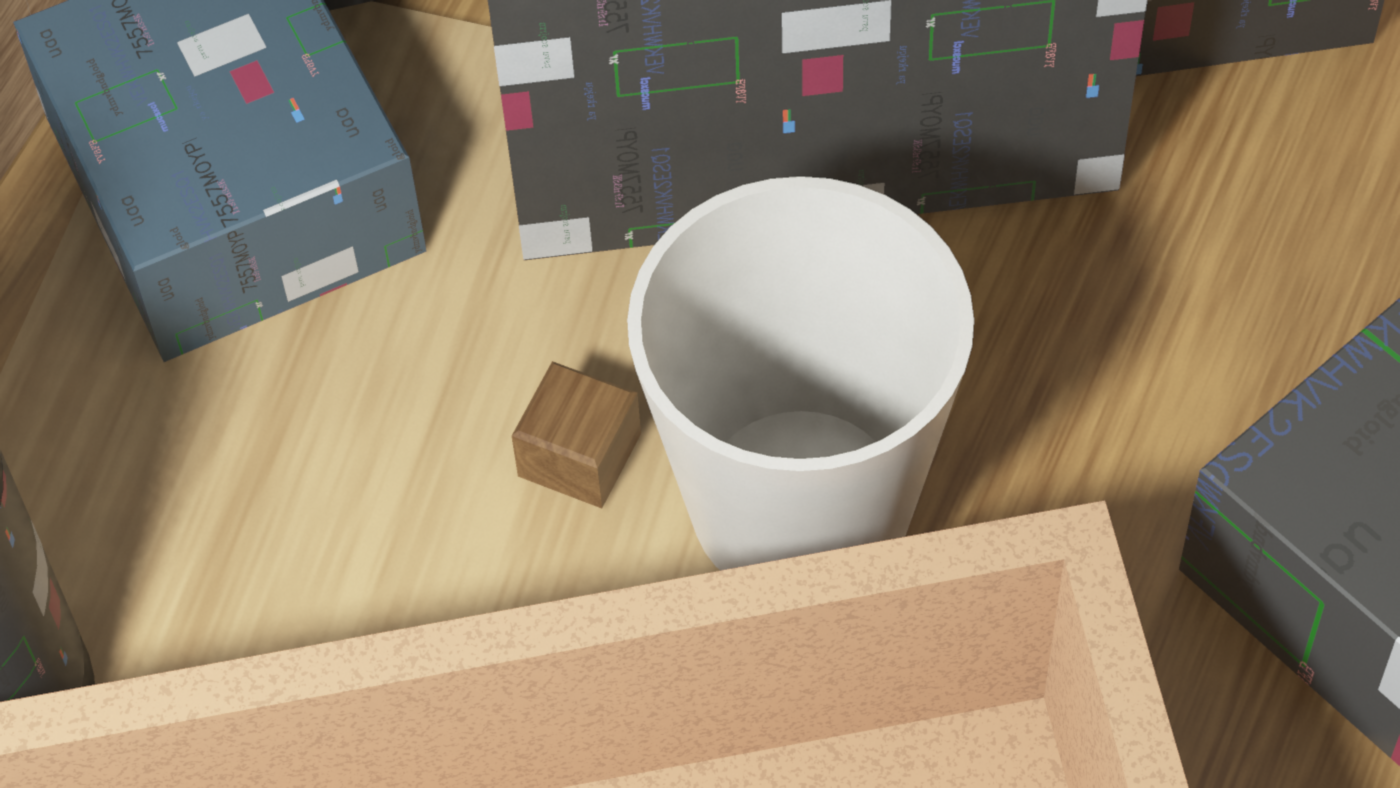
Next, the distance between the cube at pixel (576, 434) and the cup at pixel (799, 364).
59 mm
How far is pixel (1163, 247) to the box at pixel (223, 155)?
245 mm
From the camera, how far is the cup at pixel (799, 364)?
809 mm
